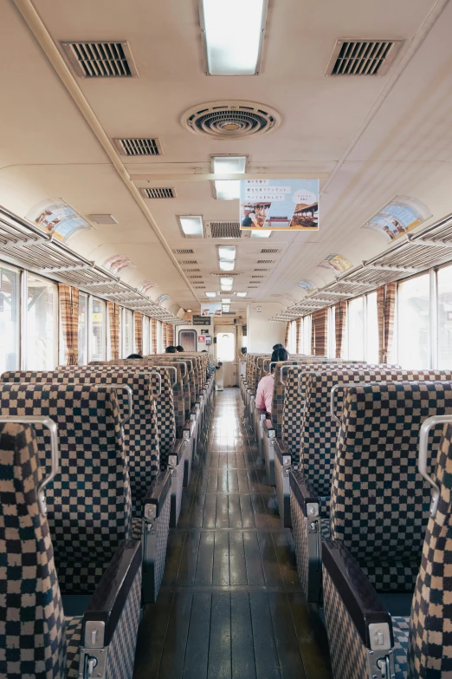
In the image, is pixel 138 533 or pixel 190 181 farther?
pixel 190 181

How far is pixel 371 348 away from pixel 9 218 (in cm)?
790

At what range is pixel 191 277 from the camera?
36.2 ft

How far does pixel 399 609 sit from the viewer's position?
173 cm

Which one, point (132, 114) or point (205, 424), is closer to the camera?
point (132, 114)

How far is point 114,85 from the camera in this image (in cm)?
295

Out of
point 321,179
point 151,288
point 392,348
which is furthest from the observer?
point 151,288

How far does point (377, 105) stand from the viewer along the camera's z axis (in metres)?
3.19

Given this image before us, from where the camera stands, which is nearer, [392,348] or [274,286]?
[392,348]

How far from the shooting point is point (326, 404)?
8.63 feet

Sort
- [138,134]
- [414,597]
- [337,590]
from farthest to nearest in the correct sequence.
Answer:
[138,134]
[337,590]
[414,597]

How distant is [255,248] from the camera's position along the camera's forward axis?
8039mm

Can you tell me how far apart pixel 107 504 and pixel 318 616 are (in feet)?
4.69

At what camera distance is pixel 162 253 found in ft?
27.4

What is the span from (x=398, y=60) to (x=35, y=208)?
159 inches

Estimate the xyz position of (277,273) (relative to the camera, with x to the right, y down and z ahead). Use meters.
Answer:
(1.22, -1.56, 10.55)

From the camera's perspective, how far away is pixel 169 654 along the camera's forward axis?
211cm

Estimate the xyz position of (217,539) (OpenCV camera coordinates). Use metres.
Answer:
(-0.06, 1.52, 3.39)

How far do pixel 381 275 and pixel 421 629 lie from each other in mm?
7358

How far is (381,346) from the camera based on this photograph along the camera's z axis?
8.89 metres

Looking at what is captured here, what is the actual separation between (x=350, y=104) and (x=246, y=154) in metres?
1.13

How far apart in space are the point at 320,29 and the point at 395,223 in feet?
12.4

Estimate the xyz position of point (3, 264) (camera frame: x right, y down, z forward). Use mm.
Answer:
(-3159, -1071, 6332)
